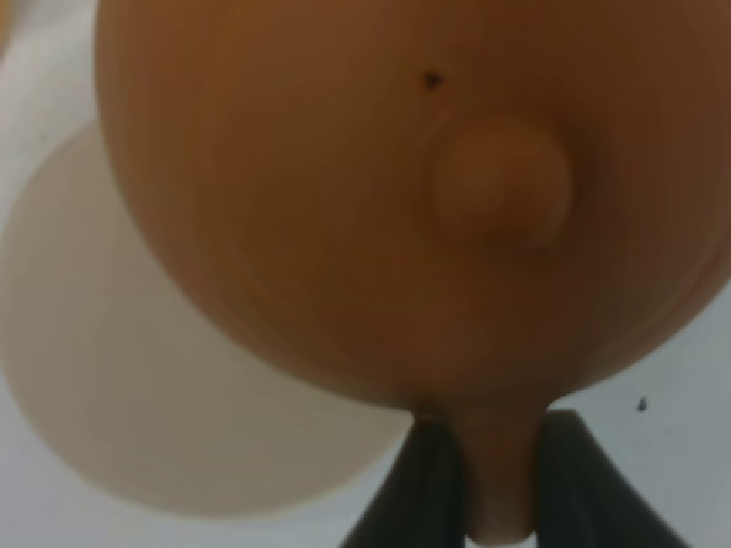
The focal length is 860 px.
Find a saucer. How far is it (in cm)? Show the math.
Pixel: (128, 376)
Edge pixels: (7, 224), (299, 502)
Apparent size = sqrt((299 - 7)^2 + (502 - 224)^2) = 403 px
True size: about 11.1 cm
Distance = focal length * true size / apparent size = 860 * 11.1 / 403 = 23.7 cm
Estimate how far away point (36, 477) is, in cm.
24.0
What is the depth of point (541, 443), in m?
0.10
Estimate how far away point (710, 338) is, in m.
0.27
